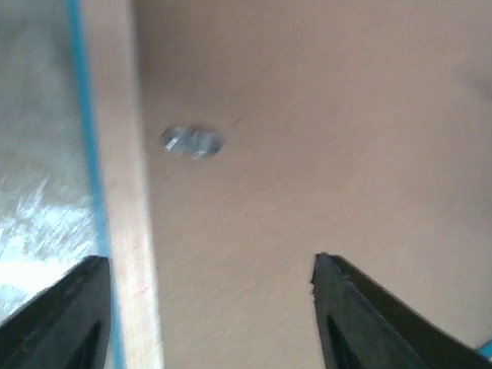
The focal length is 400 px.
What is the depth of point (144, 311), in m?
0.158
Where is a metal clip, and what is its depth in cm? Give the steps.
Location: (191, 141)
Opposite edges: (192, 126), (192, 157)
Size in the image = 157 - 126 = 31 px
Real size ≈ 1.2 cm
Distance from the camera = focal length × real size / size in the image = 400 × 1.2 / 31 = 15.5 cm
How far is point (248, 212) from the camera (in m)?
0.169
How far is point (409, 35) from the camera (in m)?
0.198
